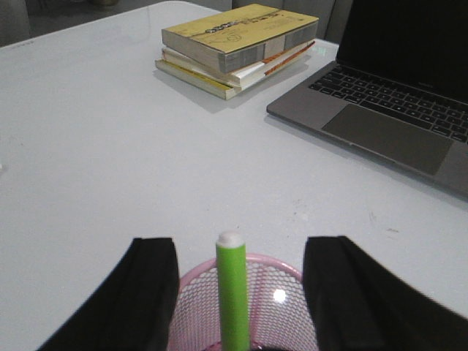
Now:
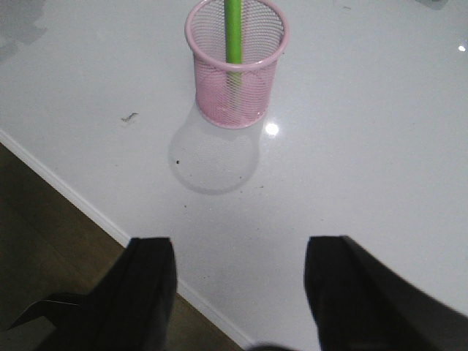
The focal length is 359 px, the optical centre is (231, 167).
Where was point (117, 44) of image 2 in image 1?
[70, 293]
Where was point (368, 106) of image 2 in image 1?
out of view
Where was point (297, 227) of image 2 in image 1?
out of view
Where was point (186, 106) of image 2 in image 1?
out of view
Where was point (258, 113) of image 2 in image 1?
out of view
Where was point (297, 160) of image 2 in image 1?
out of view
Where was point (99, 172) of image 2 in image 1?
out of view
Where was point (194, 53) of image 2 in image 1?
out of view
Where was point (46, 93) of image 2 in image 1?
out of view
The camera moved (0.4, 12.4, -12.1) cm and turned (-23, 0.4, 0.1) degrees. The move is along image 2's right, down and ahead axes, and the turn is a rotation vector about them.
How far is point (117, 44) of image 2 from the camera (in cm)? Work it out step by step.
In image 1: (70, 293)
Lens distortion: small
Corrected for the turn = (70, 293) rotated by (23, -0.4, -0.1) degrees = (76, 144)
Shift in y = 144 - 44 = 100 px
Pixels from centre = 144 - 167 = -23 px
Depth = (focal length * move down - pixels from centre * move ahead) / shift = (359 * 12.4 - (-23) * (-12.1)) / 100 = (4451.6 - 278.3) / 100 = 4173.3 / 100 = 41.7 cm
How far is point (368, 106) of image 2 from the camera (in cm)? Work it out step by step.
In image 1: out of view, so can't triangulate
Depth by eye ~ 40.4 cm
